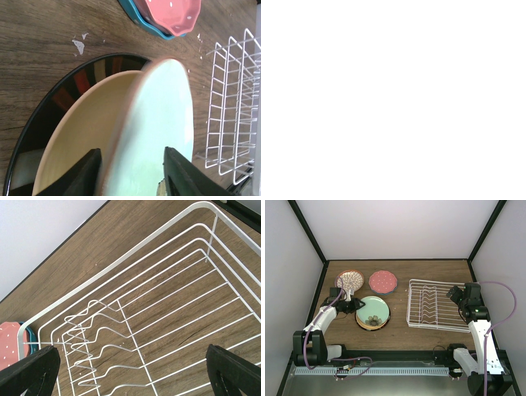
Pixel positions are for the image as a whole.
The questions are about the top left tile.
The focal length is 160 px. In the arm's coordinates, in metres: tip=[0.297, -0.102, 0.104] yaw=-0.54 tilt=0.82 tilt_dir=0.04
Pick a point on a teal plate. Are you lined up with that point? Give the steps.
Teal plate: pixel (138, 19)
Going straight down, the gripper lands at: (71, 131)
Offset right in the picture ~ 0.075 m
Offset up in the picture ~ 0.130 m
Picture right, in the arm's axes = (cos(yaw), sin(yaw)) = (cos(-0.54), sin(-0.54)) = (0.858, -0.514)
Picture up, in the arm's axes = (-sin(yaw), cos(yaw)) = (0.514, 0.858)
Move = offset right * picture right + offset up * picture up = 0.075 * (0.858, -0.514) + 0.130 * (0.514, 0.858) = (0.131, 0.073) m
Target = tip + move = (0.297, -0.102) + (0.131, 0.073) = (0.428, -0.029) m
Length of the move = sqrt(0.131**2 + 0.073**2) = 0.150 m
Lined up (within 0.02 m)? 0.150 >= 0.02, so no
